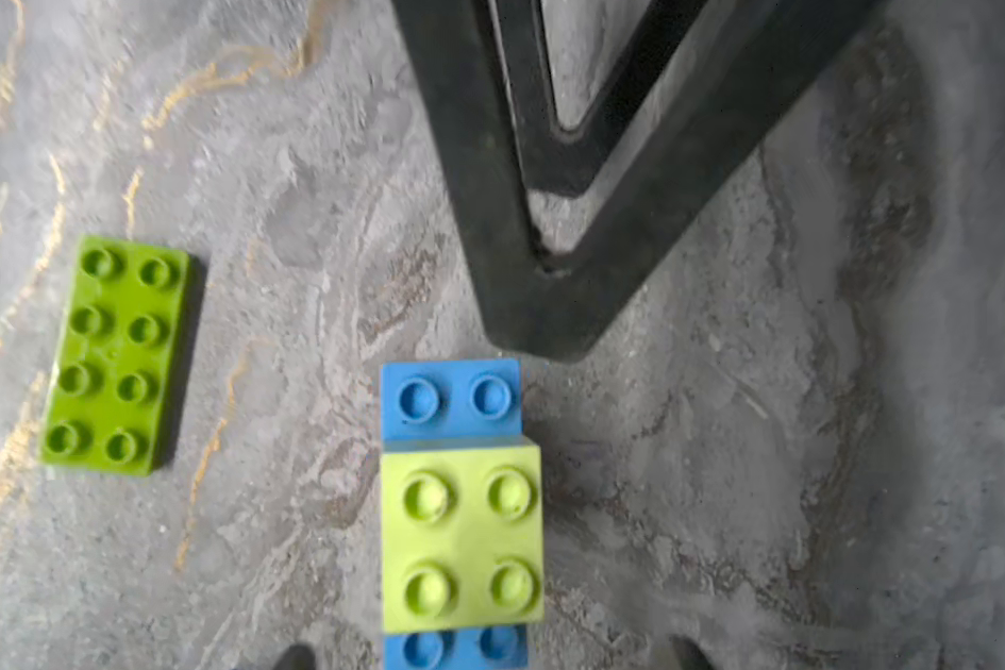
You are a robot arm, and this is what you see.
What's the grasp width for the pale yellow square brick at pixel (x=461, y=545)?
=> Roughly 0.032 m
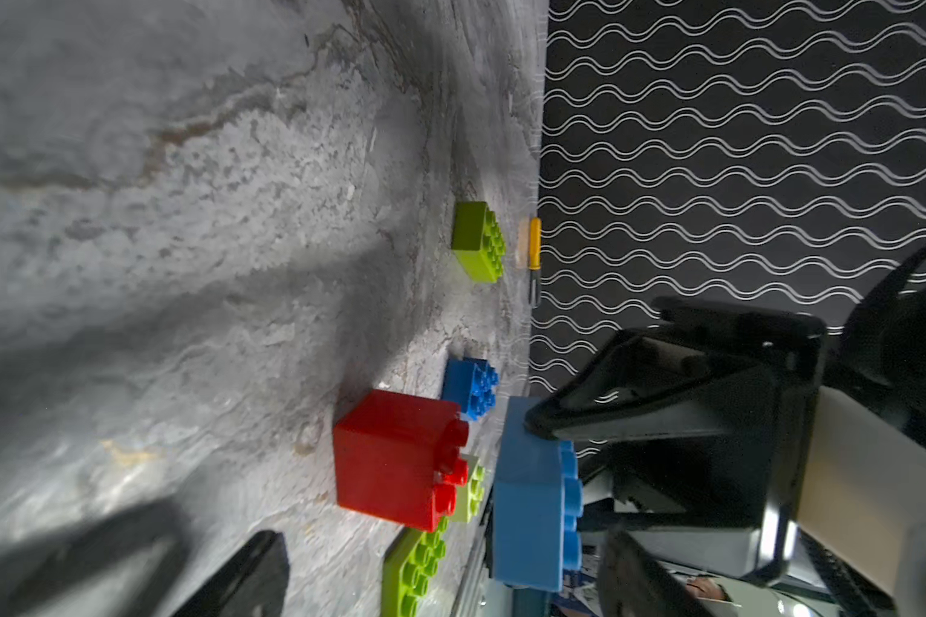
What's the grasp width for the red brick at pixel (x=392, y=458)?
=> Roughly 0.043 m
